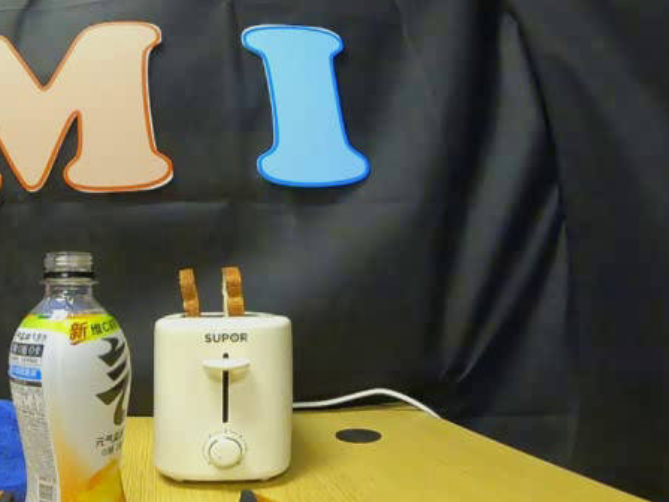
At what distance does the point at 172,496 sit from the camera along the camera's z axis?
34.6 centimetres

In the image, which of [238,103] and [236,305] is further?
[238,103]

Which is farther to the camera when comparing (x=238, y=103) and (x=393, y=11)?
(x=393, y=11)

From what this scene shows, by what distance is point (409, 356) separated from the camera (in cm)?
72.3

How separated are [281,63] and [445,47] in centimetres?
31.1

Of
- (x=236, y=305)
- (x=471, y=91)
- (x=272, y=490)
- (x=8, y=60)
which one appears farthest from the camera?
(x=471, y=91)

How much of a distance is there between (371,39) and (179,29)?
327mm

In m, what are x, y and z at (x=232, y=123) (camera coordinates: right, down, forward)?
(-0.142, -0.220, 0.698)

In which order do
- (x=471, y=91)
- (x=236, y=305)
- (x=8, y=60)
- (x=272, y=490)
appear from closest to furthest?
(x=272, y=490) → (x=236, y=305) → (x=8, y=60) → (x=471, y=91)

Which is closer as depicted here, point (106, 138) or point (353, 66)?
point (106, 138)

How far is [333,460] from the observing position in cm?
47.1

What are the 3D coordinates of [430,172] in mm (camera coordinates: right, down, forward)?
(160, -138, 751)

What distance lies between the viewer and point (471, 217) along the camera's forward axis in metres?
0.755

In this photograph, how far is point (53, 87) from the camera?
2.066ft

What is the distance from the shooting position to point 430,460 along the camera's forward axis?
18.50 inches

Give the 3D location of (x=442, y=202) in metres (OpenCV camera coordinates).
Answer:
(0.176, -0.086, 0.750)

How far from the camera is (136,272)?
63.3 centimetres

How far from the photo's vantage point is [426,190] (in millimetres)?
746

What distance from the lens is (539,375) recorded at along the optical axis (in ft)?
2.404

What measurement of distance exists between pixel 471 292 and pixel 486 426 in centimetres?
24.5

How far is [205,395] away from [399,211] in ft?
1.499

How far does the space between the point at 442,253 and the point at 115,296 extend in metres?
0.499

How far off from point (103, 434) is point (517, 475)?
40.1cm
